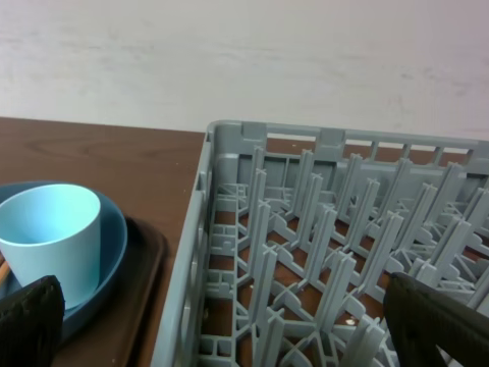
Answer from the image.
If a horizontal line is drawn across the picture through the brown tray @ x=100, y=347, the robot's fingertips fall above it.
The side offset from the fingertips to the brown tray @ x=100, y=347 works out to 3.4 inches left.
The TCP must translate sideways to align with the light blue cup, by 5.8 inches left.
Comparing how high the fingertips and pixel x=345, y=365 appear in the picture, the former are higher.
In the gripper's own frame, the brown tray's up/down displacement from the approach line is 5.6 inches down.
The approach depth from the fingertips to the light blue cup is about 6.5 inches.
